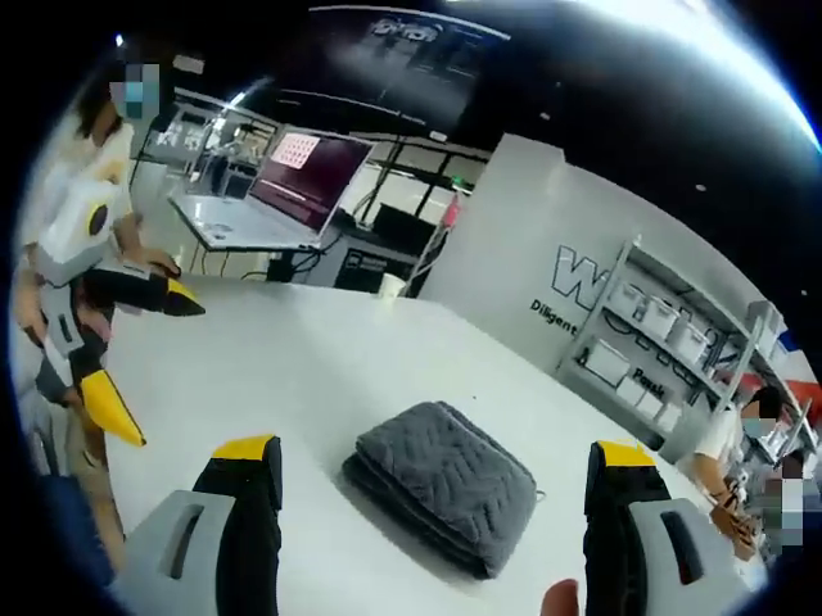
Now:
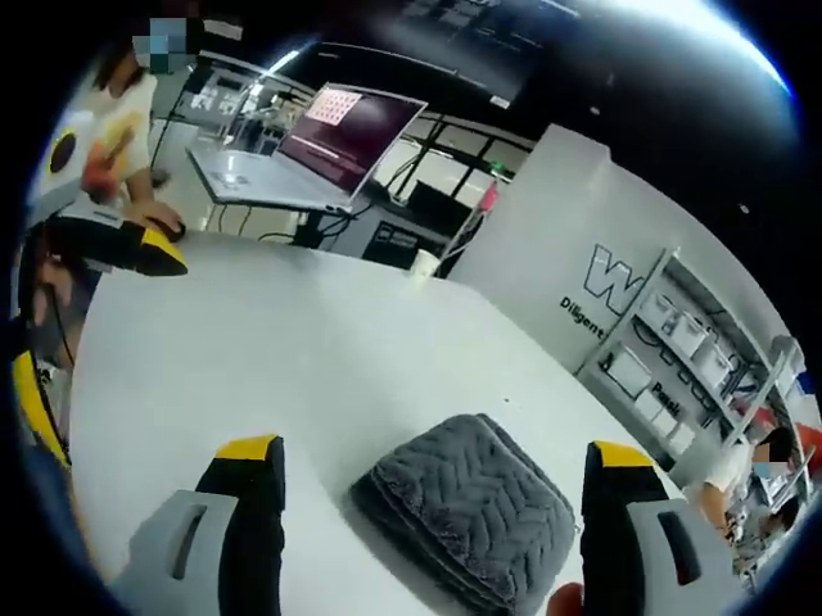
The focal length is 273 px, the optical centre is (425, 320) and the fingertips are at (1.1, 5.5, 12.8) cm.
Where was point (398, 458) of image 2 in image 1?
[373, 432]
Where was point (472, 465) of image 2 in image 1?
[433, 438]
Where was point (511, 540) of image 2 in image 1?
[469, 492]
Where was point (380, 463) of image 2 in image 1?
[360, 437]
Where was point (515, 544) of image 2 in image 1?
[473, 495]
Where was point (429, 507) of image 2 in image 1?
[398, 465]
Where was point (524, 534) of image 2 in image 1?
[480, 487]
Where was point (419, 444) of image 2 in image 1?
[390, 424]
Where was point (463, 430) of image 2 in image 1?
[424, 413]
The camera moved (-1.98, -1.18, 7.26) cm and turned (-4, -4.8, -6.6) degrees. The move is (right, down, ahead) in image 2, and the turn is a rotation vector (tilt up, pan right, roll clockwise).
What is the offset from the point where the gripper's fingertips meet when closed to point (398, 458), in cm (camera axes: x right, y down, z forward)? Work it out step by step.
Same point in image 1: (373, 432)
Lens distortion: small
With the camera's turn undone = (373, 432) rotated by (4, 4.8, 6.6) degrees = (386, 404)
Shift in y = 404 - 458 = -54 px
Pixels from centre = 404 - 320 = 84 px
Depth = (focal length * move down - pixels from centre * move ahead) / shift = (273 * (-1.18) - 84 * 7.26) / (-54) = (-322.14 - 609.84) / (-54) = -931.98 / (-54) = 17.3 cm
Right of the camera ~ -1.9 cm
Down from the camera ~ 9.7 cm
From the fingertips = (right, down, depth) - fingertips = (-1.9, 9.7, 17.3) - (1.1, 5.5, 12.8) = (-3.0, 4.2, 4.5) cm
If I closed now, would that point be between the fingertips? no
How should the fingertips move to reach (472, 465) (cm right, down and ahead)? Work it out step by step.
Same point in image 1: (433, 438)
Lens distortion: too large to triangulate
Depth by eye ~ 18.7 cm
Right of the camera ~ 3.6 cm
Down from the camera ~ 11.2 cm
From the fingertips = (right, down, depth) - fingertips = (3.6, 11.2, 18.7) - (1.1, 5.5, 12.8) = (2.5, 5.7, 5.9) cm
If I closed now, would that point be between the fingertips? no
